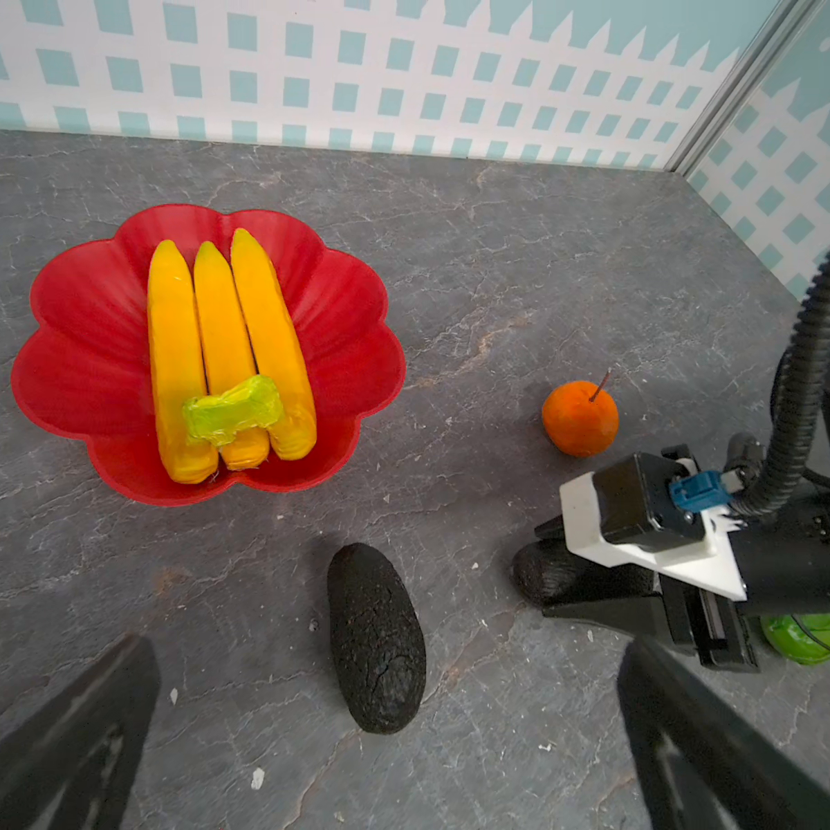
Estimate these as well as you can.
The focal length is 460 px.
- L/R of the red bowl at (x=83, y=361) w.r.t. gripper: left
- the small orange at (x=581, y=419) lateral offset from jaws: right 16.2 centimeters
- the red bowl at (x=83, y=361) approach-axis distance ahead of gripper: 23.2 centimeters
- fingertip plane to the small orange at (x=581, y=419): 26.4 centimeters
